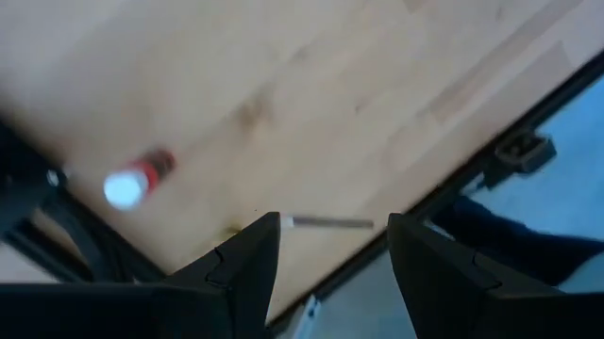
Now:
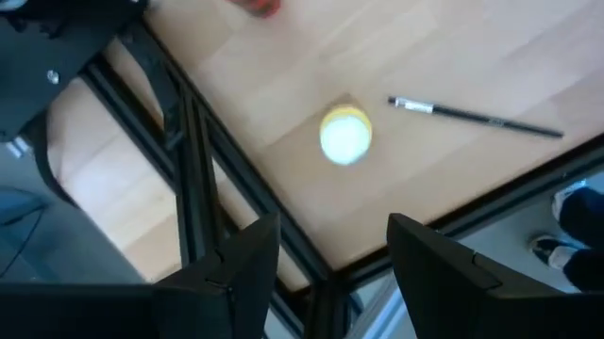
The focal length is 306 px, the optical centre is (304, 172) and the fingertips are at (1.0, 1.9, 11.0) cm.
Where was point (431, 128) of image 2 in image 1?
[297, 234]
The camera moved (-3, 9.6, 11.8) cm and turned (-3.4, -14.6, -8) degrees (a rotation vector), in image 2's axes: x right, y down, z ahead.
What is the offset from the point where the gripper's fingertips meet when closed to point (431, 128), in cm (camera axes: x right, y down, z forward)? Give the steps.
Match in image 1: (297, 234)
Lens distortion: small
With the camera's turn undone = (297, 234) rotated by (3.4, 14.6, 8) degrees = (368, 220)
Parallax in y = 220 - 128 = 92 px
Pixels from centre = 220 - 172 = 48 px
Depth = (focal length · move down - pixels from centre · move ahead) / parallax = (306 · 9.6 - 48 · 11.8) / 92 = (2937.6 - 566.4) / 92 = 2371.2 / 92 = 25.8 cm
Right of the camera = (x - centre x) · depth / focal length = (431 - 304) · 25.8 / 306 = 10.7 cm
Down from the camera = (y - centre y) · depth / focal length = (128 - 172) · 25.8 / 306 = -3.7 cm
From the fingertips = (right, down, depth) - fingertips = (10.7, -3.7, 25.8) - (1.0, 1.9, 11.0) = (9.7, -5.6, 14.8) cm
Between the fingers? no
